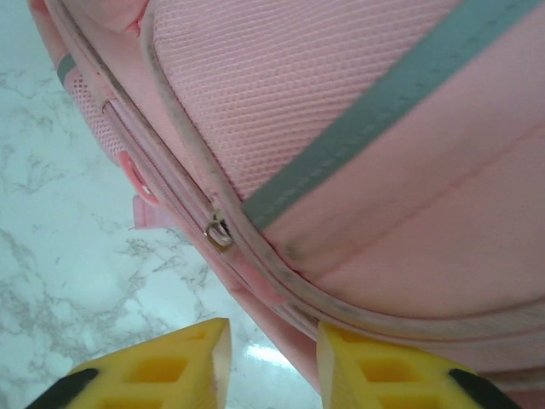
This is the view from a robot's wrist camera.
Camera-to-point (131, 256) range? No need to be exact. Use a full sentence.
From the lens, point (131, 256) is about 27 cm away.
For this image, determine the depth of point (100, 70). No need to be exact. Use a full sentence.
The estimated depth of point (100, 70) from the camera is 15 cm.
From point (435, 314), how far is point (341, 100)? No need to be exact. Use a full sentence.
Point (341, 100) lies at a distance from point (435, 314) of about 6 cm.
